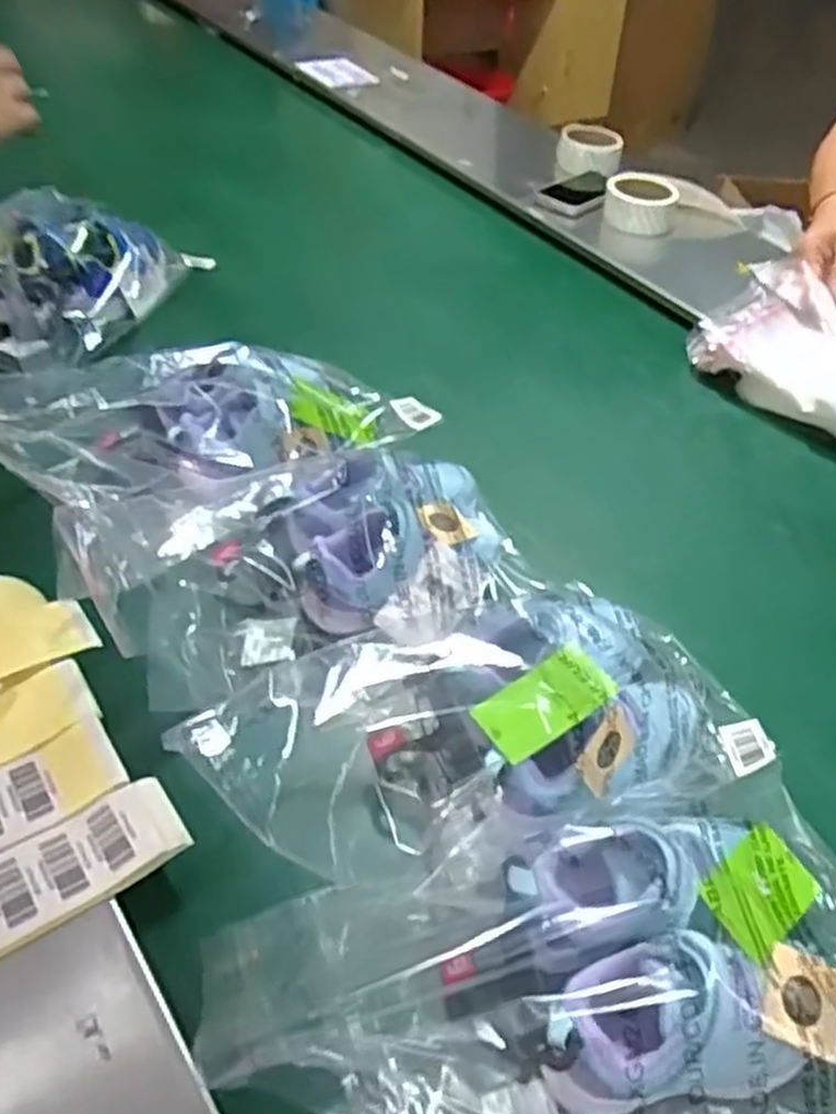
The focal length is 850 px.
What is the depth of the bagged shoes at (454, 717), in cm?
50.3
